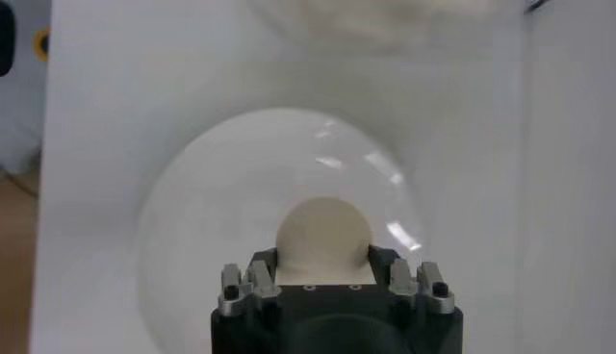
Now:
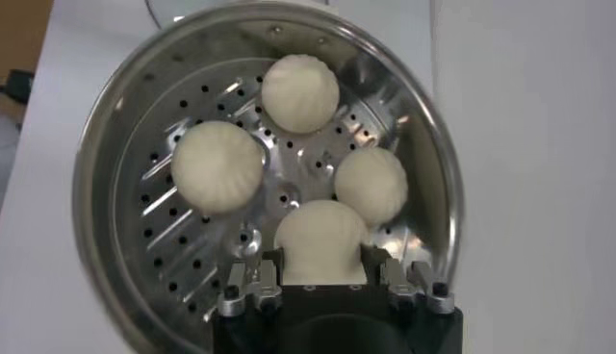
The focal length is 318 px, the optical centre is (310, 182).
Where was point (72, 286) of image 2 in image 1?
out of view
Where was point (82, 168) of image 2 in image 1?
out of view
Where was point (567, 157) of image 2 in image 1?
out of view
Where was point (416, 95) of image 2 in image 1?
out of view
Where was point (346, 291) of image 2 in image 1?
on the gripper
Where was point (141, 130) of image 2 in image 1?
out of view
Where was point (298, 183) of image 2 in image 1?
out of view
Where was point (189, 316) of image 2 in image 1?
out of view
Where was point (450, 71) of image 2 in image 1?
out of view
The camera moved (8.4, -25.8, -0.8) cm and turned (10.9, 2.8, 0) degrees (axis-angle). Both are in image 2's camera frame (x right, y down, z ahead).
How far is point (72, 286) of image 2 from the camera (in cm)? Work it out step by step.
In image 1: out of view, so can't triangulate
Depth by eye ≈ 35.3 cm
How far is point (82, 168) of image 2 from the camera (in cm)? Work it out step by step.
In image 1: out of view, so can't triangulate
Depth by eye ≈ 18.7 cm
